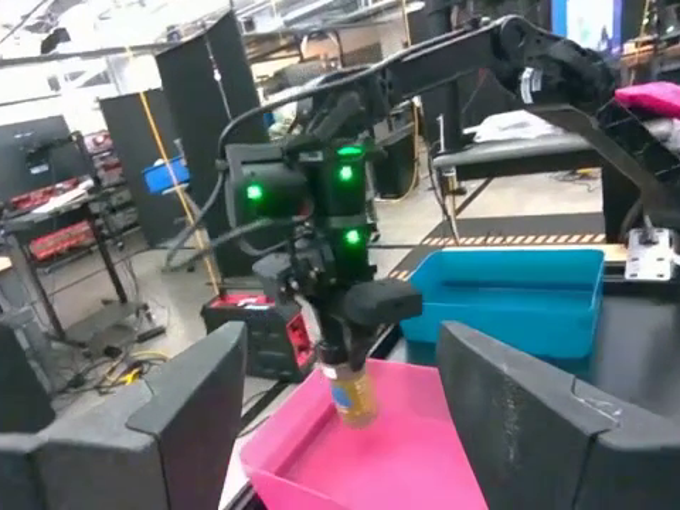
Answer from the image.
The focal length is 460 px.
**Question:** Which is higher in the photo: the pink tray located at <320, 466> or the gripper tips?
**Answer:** the gripper tips

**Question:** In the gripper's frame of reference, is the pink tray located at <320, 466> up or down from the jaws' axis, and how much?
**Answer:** down 31.3 cm

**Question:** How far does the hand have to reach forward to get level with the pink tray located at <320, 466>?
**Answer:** 28.1 cm

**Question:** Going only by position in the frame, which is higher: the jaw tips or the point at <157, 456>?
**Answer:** the jaw tips

